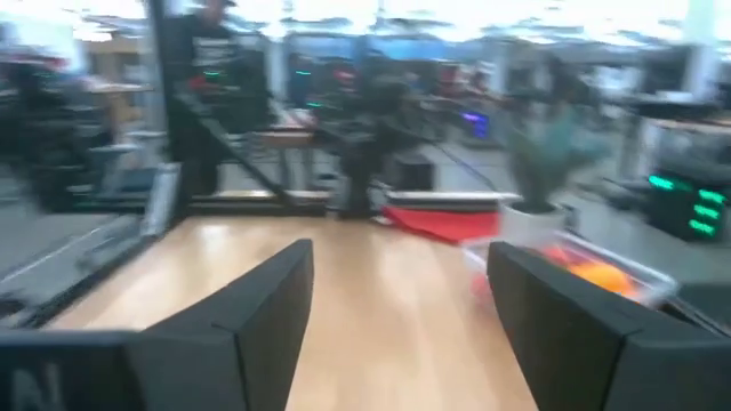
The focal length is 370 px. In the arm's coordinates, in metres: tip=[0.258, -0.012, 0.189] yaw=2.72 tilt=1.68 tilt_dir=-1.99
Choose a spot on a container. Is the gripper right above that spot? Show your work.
Container: at (656, 285)
Where the gripper would land: below the picture
Error right in the picture ≈ 0.298 m
Error up in the picture ≈ 0.252 m
Picture right, in the arm's axes = (cos(yaw), sin(yaw)) = (cos(2.72), sin(2.72)) = (-0.912, 0.409)
Picture up, in the arm's axes = (-sin(yaw), cos(yaw)) = (-0.409, -0.912)
Move = error right × picture right + error up × picture up = 0.298 × (-0.912, 0.409) + 0.252 × (-0.409, -0.912) = (-0.375, -0.108) m
Target = tip + move = (0.258, -0.012) + (-0.375, -0.108) = (-0.117, -0.120) m
Distance to move = √((-0.375)² + (-0.108)²) = 0.390 m
Lined up (within 0.02 m)? 0.390 ≥ 0.02, so no
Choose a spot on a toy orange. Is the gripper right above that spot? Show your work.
Toy orange: at (600, 273)
Where the gripper would land: below the picture
Error right in the picture ≈ 0.230 m
Error up in the picture ≈ 0.244 m
Picture right, in the arm's axes = (cos(yaw), sin(yaw)) = (cos(2.72), sin(2.72)) = (-0.912, 0.409)
Picture up, in the arm's axes = (-sin(yaw), cos(yaw)) = (-0.409, -0.912)
Move = error right × picture right + error up × picture up = 0.230 × (-0.912, 0.409) + 0.244 × (-0.409, -0.912) = (-0.310, -0.128) m
Target = tip + move = (0.258, -0.012) + (-0.310, -0.128) = (-0.052, -0.140) m
Distance to move = √((-0.310)² + (-0.128)²) = 0.335 m
Lined up (within 0.02 m)? 0.335 ≥ 0.02, so no
